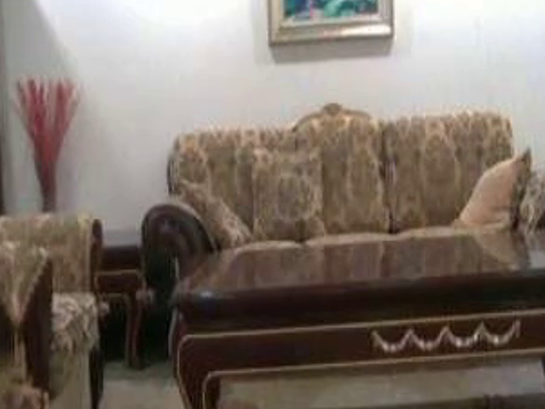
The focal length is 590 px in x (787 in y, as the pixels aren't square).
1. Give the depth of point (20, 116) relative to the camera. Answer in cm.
Estimated at 367.6 cm.
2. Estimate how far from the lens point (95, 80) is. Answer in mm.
It's 3708 mm away.
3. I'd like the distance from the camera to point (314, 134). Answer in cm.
The camera is 360.6 cm from point (314, 134).
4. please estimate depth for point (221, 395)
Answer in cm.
It's roughly 262.2 cm from the lens.
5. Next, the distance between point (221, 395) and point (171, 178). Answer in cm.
Roughly 123.0 cm in a straight line.
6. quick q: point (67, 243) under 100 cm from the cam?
no
